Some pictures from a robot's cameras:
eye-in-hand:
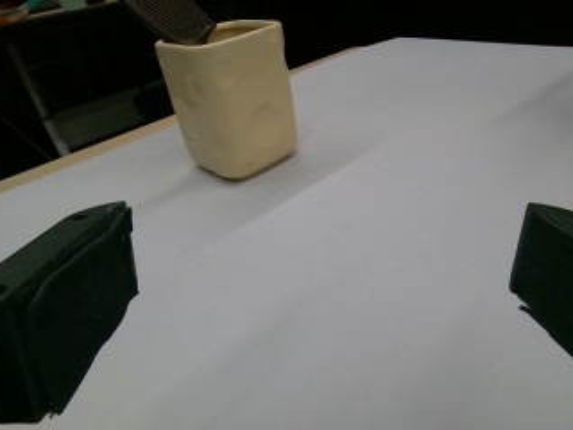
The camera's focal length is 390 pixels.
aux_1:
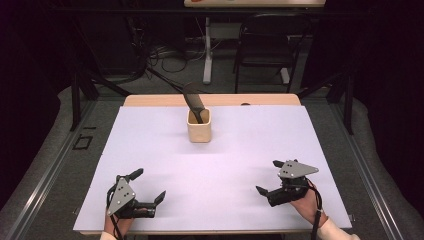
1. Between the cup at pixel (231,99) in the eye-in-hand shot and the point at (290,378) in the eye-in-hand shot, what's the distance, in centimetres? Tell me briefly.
19.9 cm
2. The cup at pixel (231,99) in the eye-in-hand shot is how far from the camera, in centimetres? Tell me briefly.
Around 28.7 cm.
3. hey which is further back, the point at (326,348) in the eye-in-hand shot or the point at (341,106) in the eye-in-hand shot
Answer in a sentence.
The point at (341,106) in the eye-in-hand shot sits farther back.
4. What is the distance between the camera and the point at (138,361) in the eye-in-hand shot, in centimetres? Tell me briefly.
Around 19.5 cm.
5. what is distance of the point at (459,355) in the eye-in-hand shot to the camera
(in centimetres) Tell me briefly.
17.2 cm from the camera.
